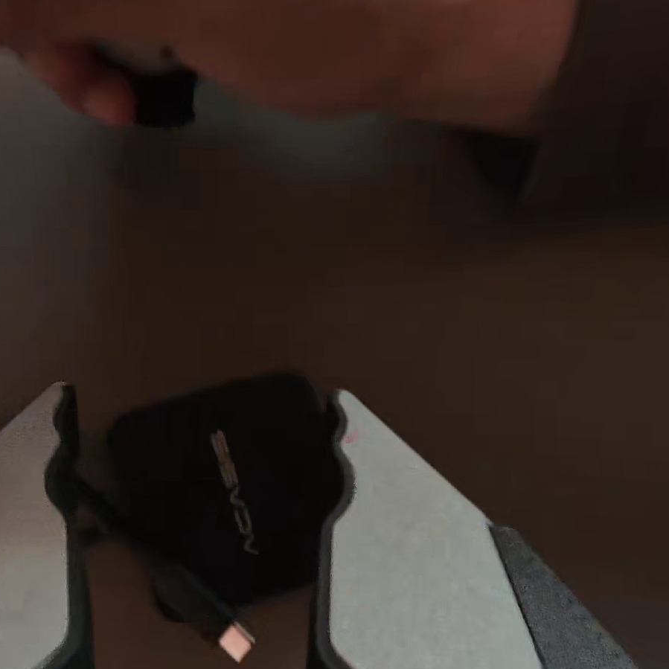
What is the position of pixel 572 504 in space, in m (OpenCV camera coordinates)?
(0.070, 0.055, 0.197)

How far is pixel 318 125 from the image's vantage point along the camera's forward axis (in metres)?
0.21

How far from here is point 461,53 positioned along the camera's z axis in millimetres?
161

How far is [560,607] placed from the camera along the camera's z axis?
3.17 inches

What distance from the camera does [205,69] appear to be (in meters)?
0.14

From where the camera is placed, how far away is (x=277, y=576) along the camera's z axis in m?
0.15

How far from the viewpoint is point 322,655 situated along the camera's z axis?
0.07m

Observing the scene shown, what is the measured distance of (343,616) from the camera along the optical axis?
73 millimetres

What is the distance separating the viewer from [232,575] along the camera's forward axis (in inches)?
5.97

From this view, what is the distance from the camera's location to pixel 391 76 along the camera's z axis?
0.16m
